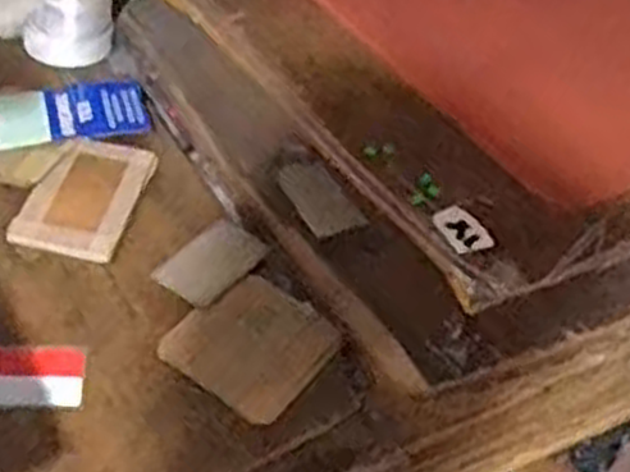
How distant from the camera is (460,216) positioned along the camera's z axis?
2.134 feet

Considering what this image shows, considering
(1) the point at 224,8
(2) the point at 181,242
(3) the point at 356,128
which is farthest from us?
(2) the point at 181,242

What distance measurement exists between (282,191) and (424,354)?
7.98 inches

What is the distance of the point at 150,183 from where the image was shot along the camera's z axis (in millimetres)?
925

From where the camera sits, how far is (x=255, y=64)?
0.756 metres

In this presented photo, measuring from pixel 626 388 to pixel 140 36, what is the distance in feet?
1.963

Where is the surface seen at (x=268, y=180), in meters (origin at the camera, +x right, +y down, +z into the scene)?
(-0.043, -0.050, 0.914)

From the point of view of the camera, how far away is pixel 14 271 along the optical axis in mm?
823

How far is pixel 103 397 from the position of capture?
752mm

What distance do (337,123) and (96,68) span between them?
0.420m

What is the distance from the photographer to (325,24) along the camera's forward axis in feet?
2.524

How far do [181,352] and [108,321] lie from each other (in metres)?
0.064

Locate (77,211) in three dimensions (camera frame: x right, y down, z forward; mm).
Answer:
(-208, -21, 876)

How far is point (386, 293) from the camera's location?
0.841 metres

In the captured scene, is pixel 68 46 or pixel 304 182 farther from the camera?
pixel 68 46

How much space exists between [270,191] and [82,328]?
0.707 feet

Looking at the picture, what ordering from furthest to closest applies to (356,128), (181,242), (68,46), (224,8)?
(68,46)
(181,242)
(224,8)
(356,128)

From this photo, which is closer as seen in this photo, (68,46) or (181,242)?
(181,242)

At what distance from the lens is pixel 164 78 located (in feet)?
3.387

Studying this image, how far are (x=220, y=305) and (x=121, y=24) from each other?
0.407m

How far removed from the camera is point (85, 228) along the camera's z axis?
34.16 inches

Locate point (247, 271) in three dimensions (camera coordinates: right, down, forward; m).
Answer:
(-0.057, 0.030, 0.859)

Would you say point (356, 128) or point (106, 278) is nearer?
point (356, 128)
